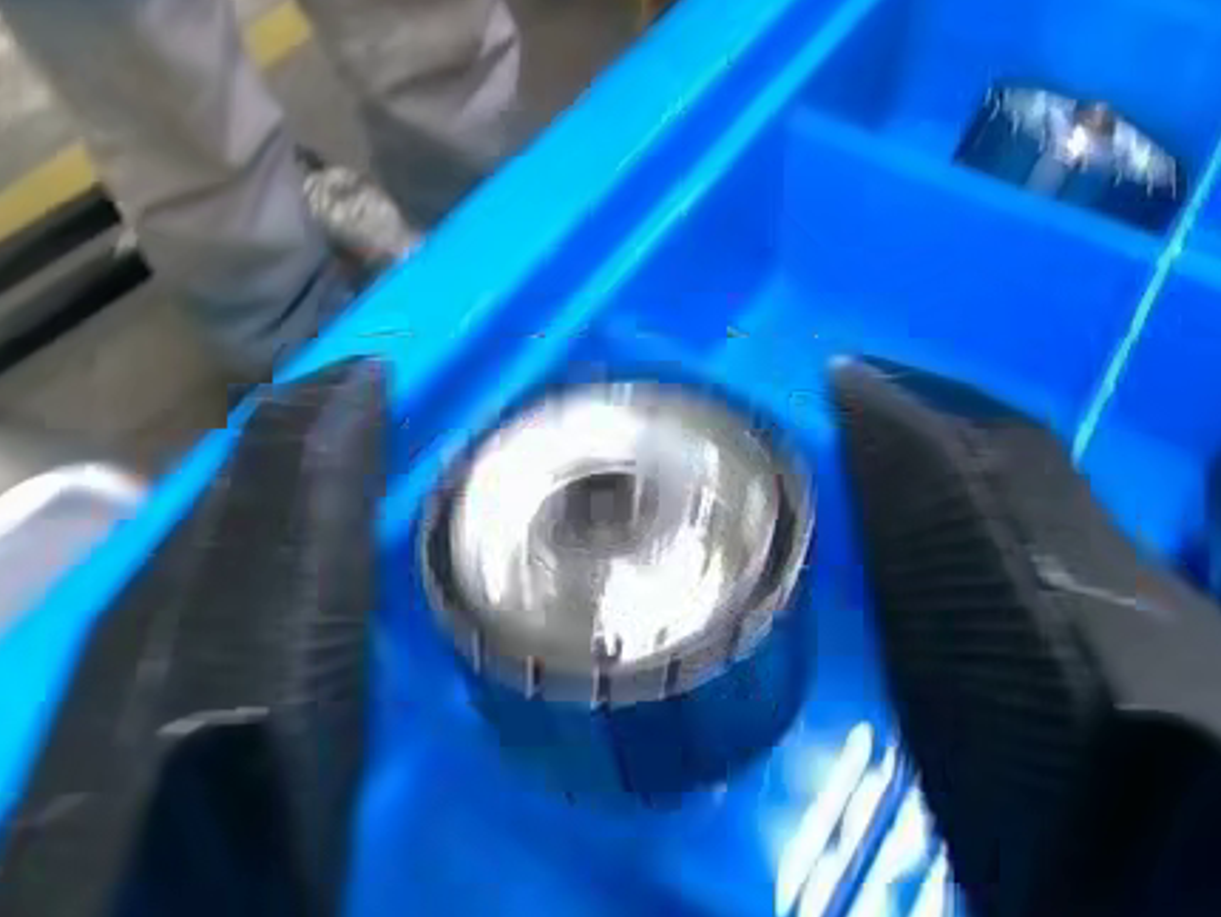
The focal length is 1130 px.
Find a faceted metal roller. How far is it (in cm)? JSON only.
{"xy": [617, 540], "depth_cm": 9.8}
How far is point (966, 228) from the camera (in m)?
0.157
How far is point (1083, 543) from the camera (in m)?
0.068
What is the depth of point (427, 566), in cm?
10.0
